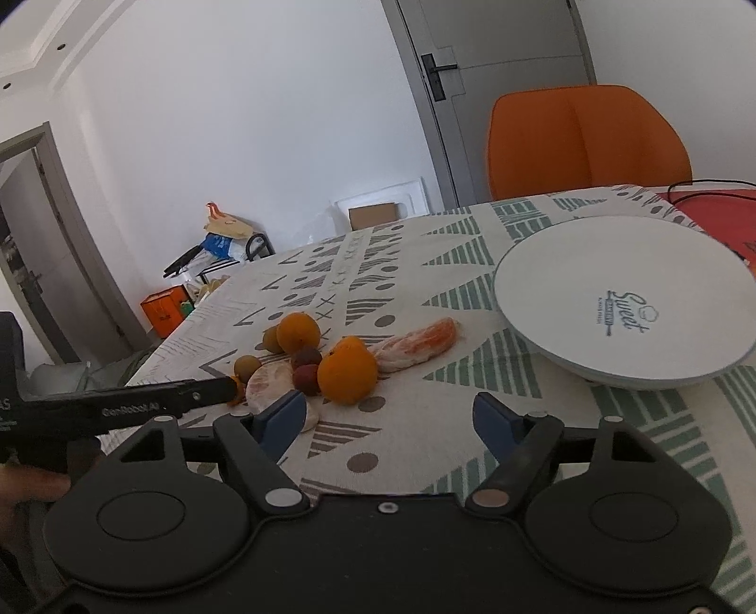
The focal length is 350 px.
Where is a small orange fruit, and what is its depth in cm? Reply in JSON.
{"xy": [297, 331], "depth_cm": 28.9}
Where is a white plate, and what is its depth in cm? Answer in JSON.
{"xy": [644, 303], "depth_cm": 21.5}
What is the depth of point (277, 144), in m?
1.62
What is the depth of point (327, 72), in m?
1.39
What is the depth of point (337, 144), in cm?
158.9
